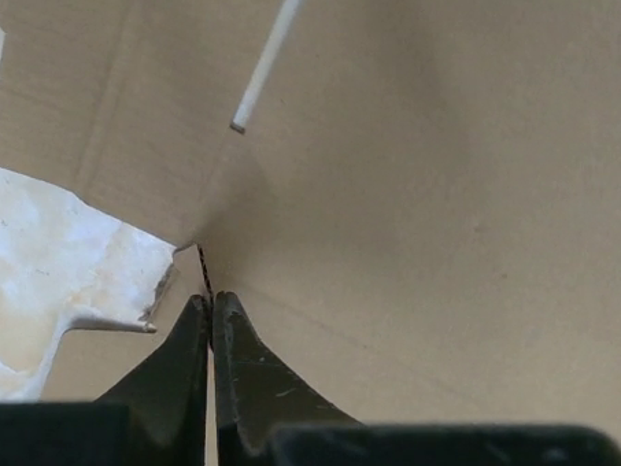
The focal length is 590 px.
<question>Estimate how far from the lens the surface at 558,106 is.
a) 15 cm b) 9 cm</question>
<answer>a)</answer>
<question>Is the surface at 294,4 at a shallower depth than the surface at 599,354?
a) Yes b) No</question>
<answer>a)</answer>
<question>Relative to the surface at 237,361, how far back does the surface at 58,346 sit?
a) 4 cm b) 9 cm c) 2 cm d) 20 cm</question>
<answer>b)</answer>
<question>Can you tell if the surface at 510,347 is more than 30 cm away from the camera?
a) No b) Yes</question>
<answer>a)</answer>
<question>Need depth of the surface at 2,81 from the camera.
a) 28 cm b) 9 cm c) 5 cm d) 16 cm</question>
<answer>d)</answer>
<question>how far is it the surface at 2,81 to the surface at 58,346
a) 9 cm b) 5 cm</question>
<answer>a)</answer>
